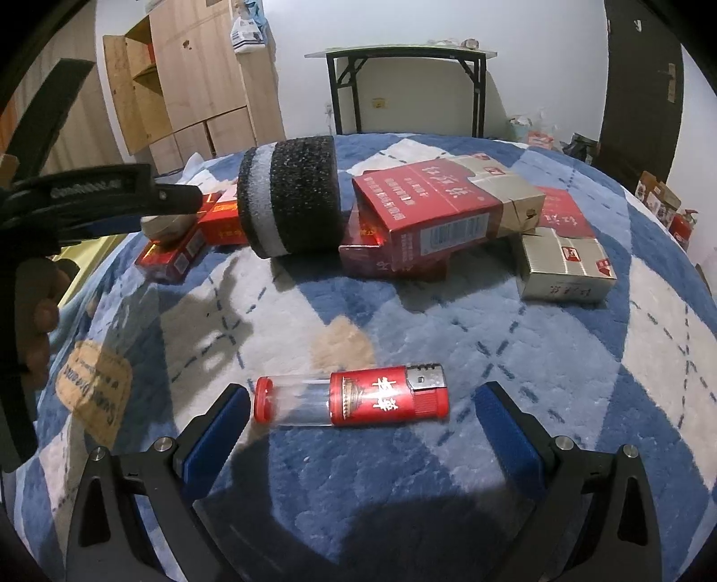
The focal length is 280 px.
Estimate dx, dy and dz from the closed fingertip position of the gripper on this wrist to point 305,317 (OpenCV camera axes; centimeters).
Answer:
(-3.0, -3.1, 0.8)

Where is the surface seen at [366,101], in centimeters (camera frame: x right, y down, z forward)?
(2.7, -142.8, 153.5)

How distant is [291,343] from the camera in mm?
130

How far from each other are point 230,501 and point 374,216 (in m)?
0.139

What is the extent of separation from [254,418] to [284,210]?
95mm

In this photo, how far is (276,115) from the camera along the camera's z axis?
1.608 m

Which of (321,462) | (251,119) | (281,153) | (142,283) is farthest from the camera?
(251,119)

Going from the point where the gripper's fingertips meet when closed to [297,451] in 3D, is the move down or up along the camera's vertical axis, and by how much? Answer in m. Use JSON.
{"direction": "down", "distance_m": 0.022}

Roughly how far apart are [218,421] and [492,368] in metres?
0.107

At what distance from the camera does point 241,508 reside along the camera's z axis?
3.20 inches

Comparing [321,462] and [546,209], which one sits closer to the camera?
[321,462]

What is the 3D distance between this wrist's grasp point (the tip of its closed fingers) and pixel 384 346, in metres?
0.023

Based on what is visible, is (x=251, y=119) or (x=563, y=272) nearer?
(x=563, y=272)

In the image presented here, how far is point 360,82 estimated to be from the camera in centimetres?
142.4

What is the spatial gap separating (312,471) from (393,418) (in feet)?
0.124

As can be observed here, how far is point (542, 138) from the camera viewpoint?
1220mm

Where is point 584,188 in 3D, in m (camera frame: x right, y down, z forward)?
(0.211, -0.112, 0.179)

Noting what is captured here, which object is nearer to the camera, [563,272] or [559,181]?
[563,272]

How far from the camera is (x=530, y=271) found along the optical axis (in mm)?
111

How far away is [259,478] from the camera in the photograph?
9.1cm

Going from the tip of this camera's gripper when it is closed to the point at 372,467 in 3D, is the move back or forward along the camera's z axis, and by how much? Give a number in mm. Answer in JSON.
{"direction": "back", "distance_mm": 40}

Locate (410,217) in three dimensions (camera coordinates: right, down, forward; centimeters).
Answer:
(1.8, -3.4, 10.1)

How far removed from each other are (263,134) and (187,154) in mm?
657

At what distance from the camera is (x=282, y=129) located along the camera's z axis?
174.1 cm

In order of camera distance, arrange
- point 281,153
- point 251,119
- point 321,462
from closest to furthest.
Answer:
point 321,462, point 281,153, point 251,119

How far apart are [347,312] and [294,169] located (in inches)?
2.87

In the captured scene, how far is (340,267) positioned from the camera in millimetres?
152
